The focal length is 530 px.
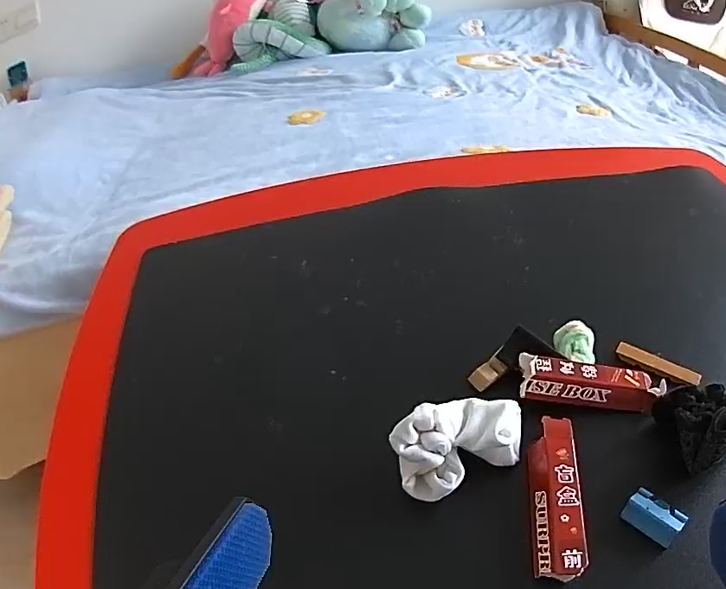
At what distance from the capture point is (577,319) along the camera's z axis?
0.356m

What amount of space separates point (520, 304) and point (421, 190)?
0.193 metres

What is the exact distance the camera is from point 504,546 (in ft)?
0.771

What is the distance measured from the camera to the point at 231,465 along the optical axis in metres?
0.296

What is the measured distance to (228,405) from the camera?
1.089 ft

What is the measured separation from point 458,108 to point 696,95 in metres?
0.593

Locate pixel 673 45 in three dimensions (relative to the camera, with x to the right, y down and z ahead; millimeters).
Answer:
(805, -732, 1186)

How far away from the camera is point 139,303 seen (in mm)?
434

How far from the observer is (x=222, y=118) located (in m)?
1.003

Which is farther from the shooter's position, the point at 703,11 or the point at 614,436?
the point at 703,11

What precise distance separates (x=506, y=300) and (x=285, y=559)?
0.784ft

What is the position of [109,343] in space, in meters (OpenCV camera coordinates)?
(-0.208, 0.033, 0.398)

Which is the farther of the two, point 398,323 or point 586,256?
point 586,256

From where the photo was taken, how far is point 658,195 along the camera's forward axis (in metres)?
0.494

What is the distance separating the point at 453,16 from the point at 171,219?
4.290ft

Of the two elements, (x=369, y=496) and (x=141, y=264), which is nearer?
(x=369, y=496)

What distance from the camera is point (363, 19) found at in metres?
1.237

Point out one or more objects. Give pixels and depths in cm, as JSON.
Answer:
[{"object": "brown card strip", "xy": [658, 363], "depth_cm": 30.8}, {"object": "balled white sock", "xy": [447, 455], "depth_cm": 25.1}, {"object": "red-rimmed black worktop", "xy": [78, 379], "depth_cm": 37.0}, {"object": "small blue plastic clip", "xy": [655, 517], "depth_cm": 21.7}, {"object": "bundled black sock", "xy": [711, 426], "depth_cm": 22.6}]
